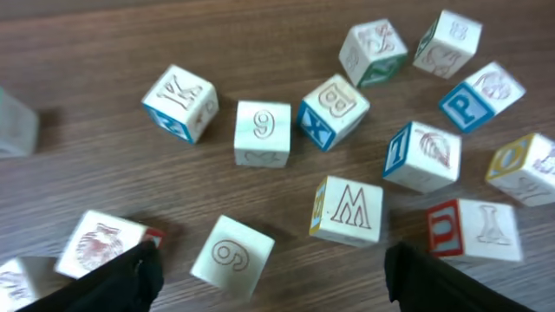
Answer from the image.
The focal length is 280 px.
1. How far does the hand have to reach forward to get level with the blue-marked cube at (490, 90)?
10.8 centimeters
2. Does the blue-marked cube at (490, 90) lie left or right of the jaws?
right
3. For the blue-marked cube at (490, 90), give the up-or-down offset from the gripper's boresight in the wrist image.
3.2 centimeters up
